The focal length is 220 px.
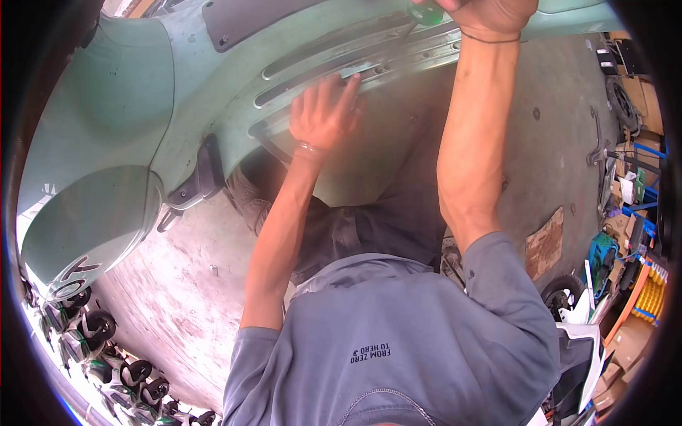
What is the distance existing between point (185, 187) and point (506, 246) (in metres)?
0.485

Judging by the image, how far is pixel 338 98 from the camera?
0.273 meters

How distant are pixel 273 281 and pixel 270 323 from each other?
0.220ft

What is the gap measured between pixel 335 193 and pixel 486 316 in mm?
609

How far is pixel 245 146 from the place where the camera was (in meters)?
0.310

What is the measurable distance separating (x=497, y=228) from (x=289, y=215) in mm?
297

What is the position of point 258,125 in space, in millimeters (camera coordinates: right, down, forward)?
(-129, -133, 304)

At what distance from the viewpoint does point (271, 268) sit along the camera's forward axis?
1.007ft

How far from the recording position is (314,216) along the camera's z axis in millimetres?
502

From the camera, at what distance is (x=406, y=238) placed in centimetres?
45.3

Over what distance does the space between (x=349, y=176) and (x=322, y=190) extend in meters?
0.105

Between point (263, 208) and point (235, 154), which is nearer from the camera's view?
point (235, 154)

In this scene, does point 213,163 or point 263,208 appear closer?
point 213,163

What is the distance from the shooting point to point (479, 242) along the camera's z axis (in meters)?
0.218

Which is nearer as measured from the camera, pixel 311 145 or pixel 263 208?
pixel 311 145

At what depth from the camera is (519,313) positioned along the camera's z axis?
152mm

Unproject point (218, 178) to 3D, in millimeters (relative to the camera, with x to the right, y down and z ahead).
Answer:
(-198, -53, 309)

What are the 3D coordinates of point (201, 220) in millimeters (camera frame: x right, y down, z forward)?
(-561, 36, 747)

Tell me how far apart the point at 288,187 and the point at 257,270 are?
14.0 cm

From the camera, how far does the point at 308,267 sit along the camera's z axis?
0.468m

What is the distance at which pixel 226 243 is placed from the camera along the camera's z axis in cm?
79.4
